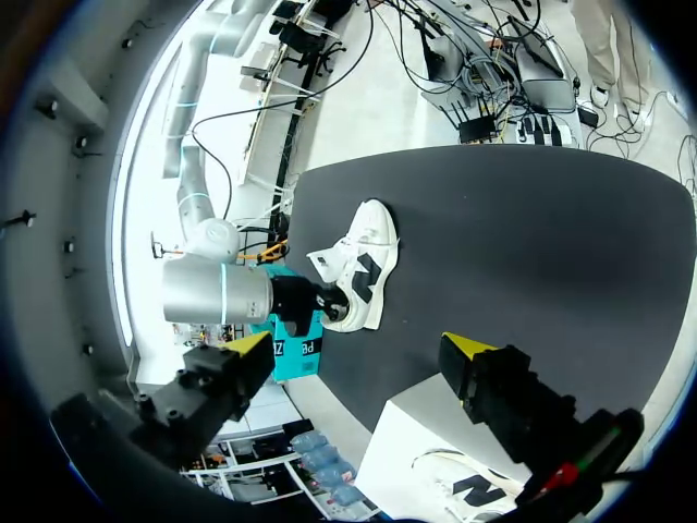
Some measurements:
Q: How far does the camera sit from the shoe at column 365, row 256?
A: 17.5 in
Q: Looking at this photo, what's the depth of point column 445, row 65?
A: 30.6 in
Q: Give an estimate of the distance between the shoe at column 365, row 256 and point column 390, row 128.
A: 58.9 in
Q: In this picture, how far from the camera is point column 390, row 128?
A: 61.4 in
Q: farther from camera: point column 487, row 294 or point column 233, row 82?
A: Point column 233, row 82
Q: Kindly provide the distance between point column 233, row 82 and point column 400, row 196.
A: 145.5 in
